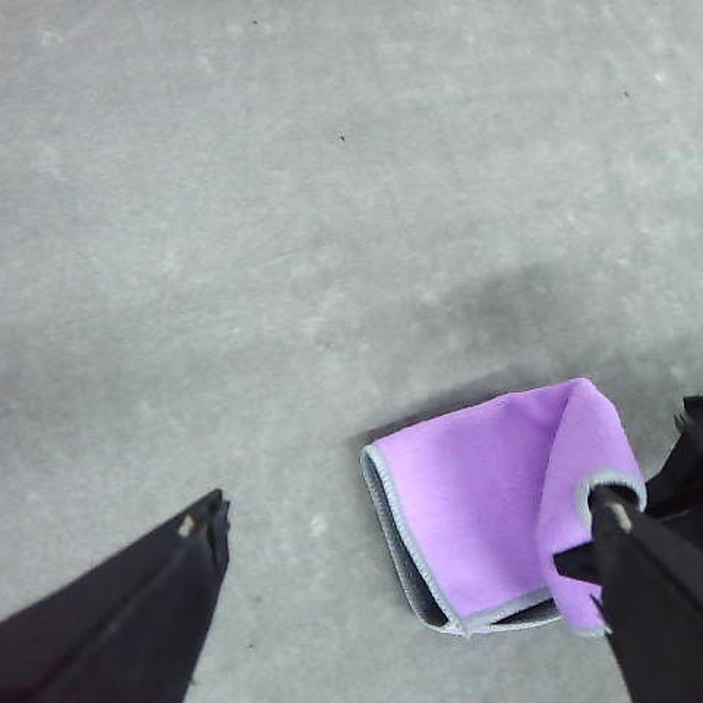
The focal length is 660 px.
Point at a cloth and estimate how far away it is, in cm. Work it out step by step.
Position in the image: (482, 486)
Endpoints: (479, 405), (550, 619)
Apparent size = sqrt((550 - 479)^2 + (619 - 405)^2) = 225 px
Actual size: about 11.7 cm
Depth = focal length * actual size / apparent size = 660 * 11.7 / 225 = 34.3 cm
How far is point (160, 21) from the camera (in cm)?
39.4
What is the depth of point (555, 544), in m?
0.288
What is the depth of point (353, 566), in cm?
33.7
